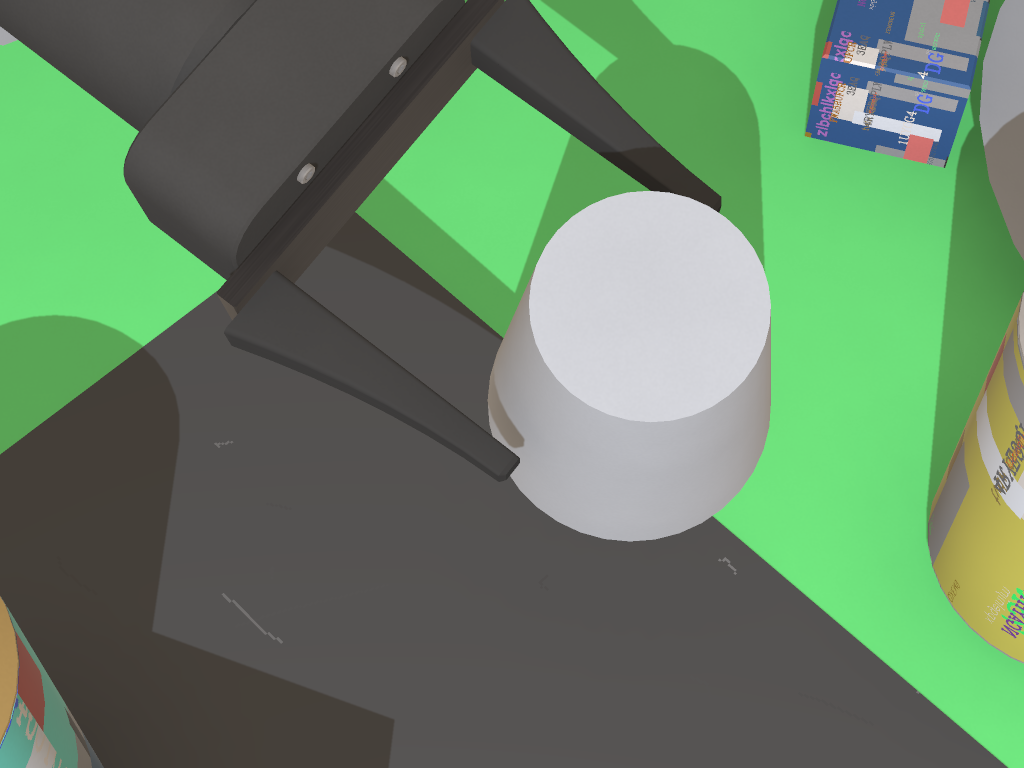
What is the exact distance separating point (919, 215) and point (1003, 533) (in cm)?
14.5

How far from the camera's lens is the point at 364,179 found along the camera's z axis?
42.9 cm

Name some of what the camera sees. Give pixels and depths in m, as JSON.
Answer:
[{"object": "cup", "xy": [637, 369], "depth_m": 0.372}]

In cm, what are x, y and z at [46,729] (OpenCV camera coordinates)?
(-9.7, 7.2, 36.8)

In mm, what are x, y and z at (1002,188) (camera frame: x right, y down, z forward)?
(144, -57, 516)

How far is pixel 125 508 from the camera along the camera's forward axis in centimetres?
48.6

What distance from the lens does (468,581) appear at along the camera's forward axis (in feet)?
1.554

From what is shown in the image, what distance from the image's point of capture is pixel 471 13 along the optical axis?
427 mm

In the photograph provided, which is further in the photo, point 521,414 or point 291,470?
point 291,470

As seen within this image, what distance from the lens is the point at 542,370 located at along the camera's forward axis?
0.378 m

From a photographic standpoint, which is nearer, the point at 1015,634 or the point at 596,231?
the point at 596,231

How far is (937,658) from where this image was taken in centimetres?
46.2

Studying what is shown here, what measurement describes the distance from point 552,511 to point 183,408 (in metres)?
0.121

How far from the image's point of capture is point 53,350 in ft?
1.683

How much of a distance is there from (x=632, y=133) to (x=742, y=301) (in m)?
0.069

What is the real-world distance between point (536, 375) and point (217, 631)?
0.443 feet

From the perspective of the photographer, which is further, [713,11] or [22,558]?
[713,11]

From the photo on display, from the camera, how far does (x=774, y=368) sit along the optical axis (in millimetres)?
509
